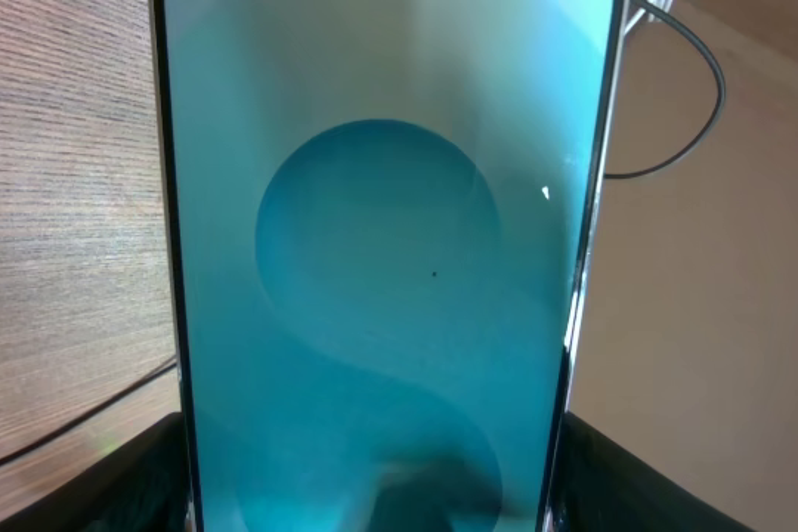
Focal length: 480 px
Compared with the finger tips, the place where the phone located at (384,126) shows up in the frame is higher.
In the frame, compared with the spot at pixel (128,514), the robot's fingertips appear higher.
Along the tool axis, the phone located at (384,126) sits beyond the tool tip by 0.7 centimetres.
